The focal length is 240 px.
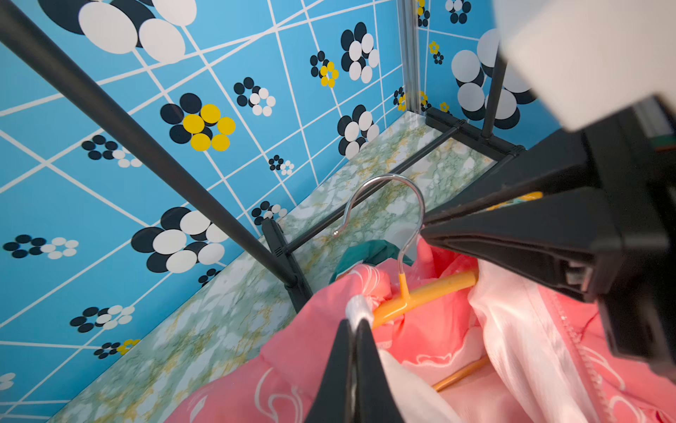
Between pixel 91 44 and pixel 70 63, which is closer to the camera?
pixel 70 63

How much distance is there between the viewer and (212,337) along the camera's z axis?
472 millimetres

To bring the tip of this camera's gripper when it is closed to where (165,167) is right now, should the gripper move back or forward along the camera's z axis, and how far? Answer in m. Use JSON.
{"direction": "forward", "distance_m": 0.149}

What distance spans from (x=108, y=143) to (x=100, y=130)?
0.020 meters

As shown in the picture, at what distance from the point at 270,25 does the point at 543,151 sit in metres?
0.509

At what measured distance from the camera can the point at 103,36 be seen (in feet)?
1.061

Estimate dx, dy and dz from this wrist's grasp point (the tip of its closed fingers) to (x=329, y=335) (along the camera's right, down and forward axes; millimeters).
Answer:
(-10, 10, 17)

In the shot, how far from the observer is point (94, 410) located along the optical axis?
0.442 m

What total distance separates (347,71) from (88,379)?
85.8 centimetres

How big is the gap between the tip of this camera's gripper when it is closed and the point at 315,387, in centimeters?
3.6

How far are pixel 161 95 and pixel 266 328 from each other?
42.9 centimetres

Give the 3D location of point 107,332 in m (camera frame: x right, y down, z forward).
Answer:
(-0.501, 0.259, 0.489)

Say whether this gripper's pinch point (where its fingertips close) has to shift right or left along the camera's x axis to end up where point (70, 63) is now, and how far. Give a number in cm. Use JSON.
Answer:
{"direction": "left", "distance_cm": 21.1}

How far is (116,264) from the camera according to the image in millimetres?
450

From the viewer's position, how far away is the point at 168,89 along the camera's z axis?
0.392 meters

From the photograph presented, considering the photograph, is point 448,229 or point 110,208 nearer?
point 448,229

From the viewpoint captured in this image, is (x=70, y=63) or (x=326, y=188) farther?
(x=326, y=188)

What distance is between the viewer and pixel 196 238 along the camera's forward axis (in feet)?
1.742

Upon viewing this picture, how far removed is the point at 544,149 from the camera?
0.339 ft

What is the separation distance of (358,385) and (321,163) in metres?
0.643

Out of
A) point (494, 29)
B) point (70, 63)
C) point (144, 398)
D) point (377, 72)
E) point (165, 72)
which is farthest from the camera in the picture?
point (377, 72)

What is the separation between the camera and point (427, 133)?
69.3 centimetres

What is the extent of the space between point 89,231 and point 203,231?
0.175 m

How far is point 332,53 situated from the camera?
0.559 m

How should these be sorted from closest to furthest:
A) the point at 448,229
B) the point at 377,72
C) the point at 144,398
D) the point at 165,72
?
1. the point at 448,229
2. the point at 165,72
3. the point at 144,398
4. the point at 377,72

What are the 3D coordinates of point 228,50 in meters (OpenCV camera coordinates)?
(-0.218, -0.249, 0.423)

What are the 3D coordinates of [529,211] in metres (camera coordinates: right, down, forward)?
(0.074, 0.005, 0.097)
